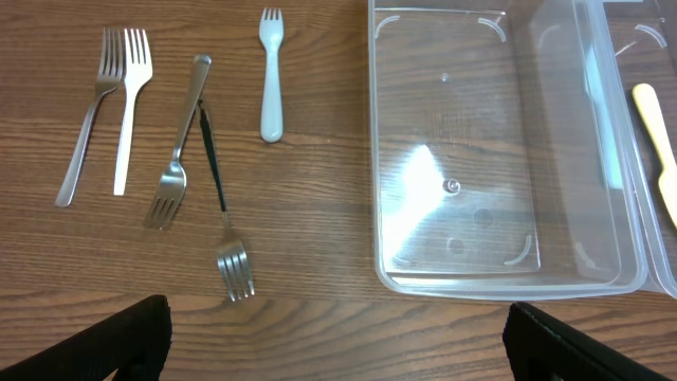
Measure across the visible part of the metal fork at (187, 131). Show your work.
Real size ≈ 18.3 cm
Edge pixels: (158, 227), (210, 57)
Size in pixels = √((210 - 158)² + (227 - 57)²) = 178 px
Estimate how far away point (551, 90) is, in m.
0.370
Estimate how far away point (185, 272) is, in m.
0.310
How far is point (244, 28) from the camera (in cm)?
37.3
